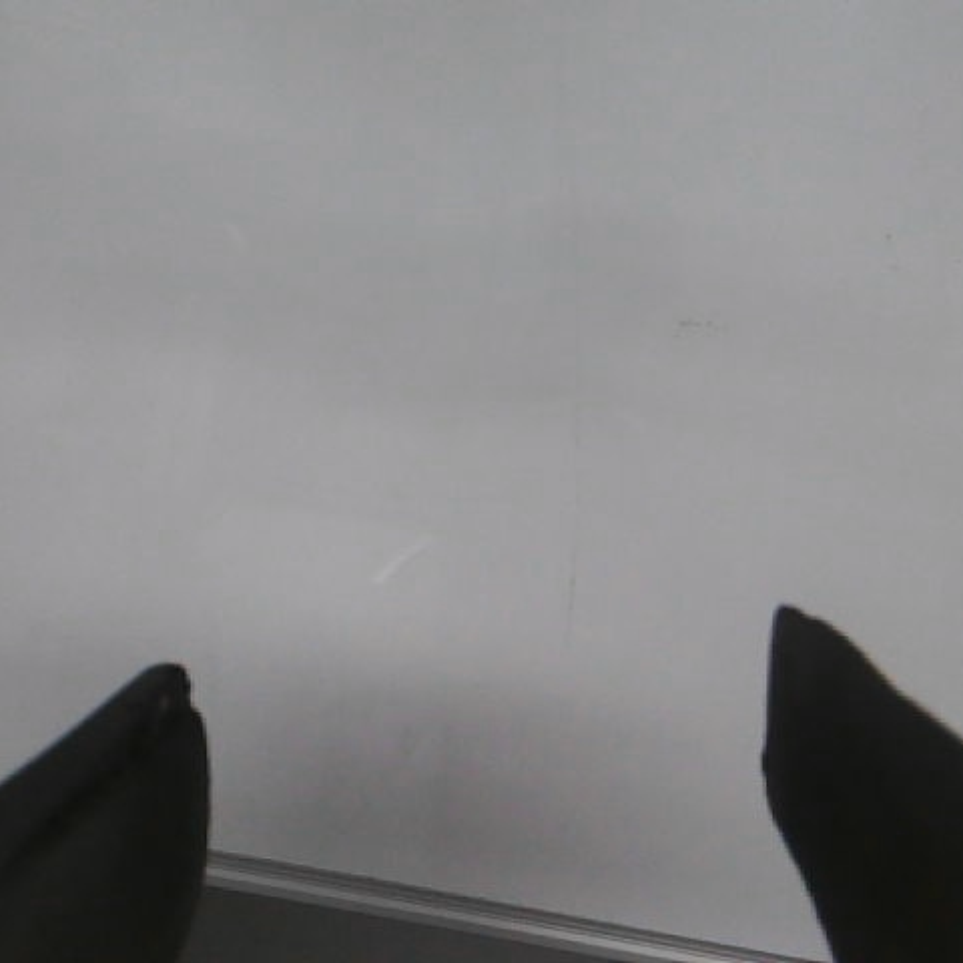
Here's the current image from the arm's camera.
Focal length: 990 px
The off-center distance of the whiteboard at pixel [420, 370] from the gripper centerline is 0.020m to the left.
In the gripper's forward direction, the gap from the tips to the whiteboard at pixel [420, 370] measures 0.185m.
